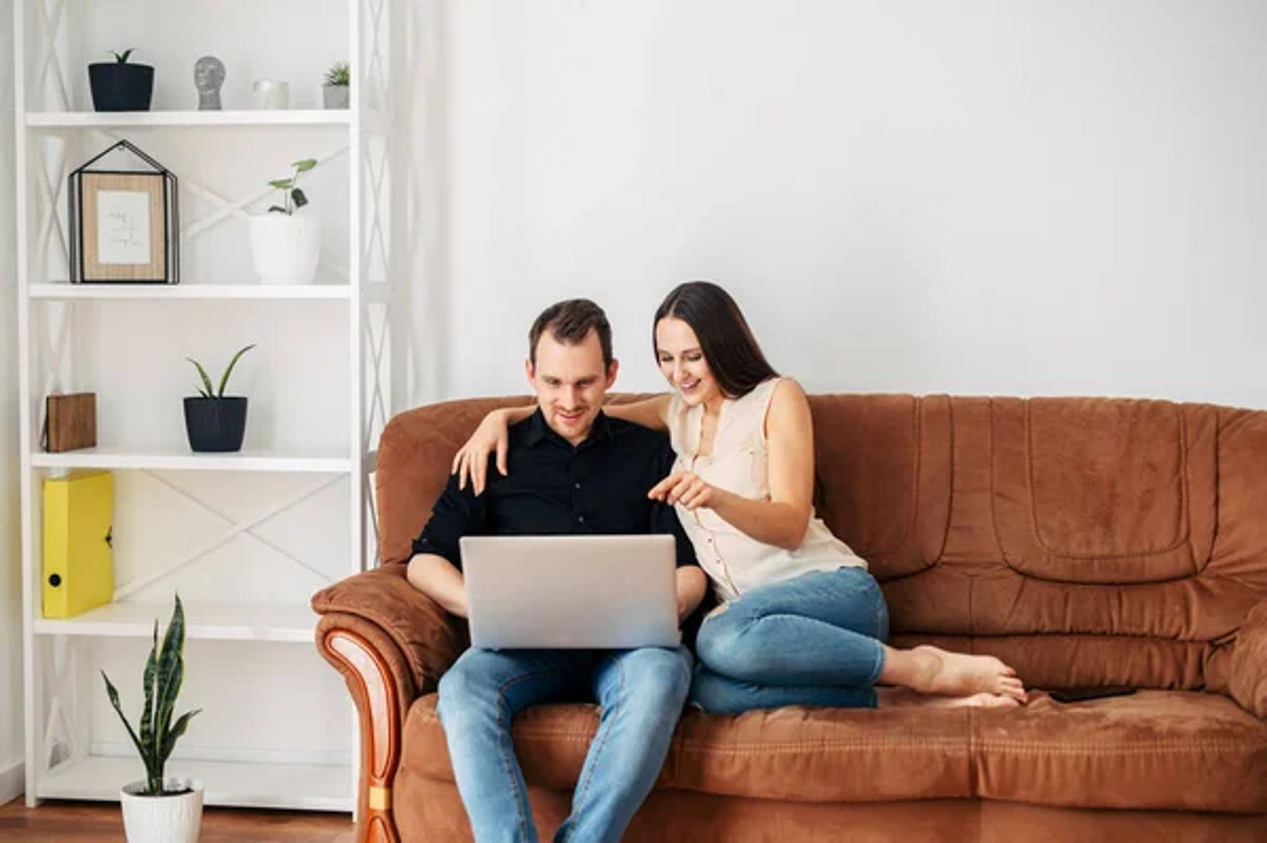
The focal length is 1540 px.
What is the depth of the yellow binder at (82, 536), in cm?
371.3
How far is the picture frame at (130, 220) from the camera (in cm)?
368.2
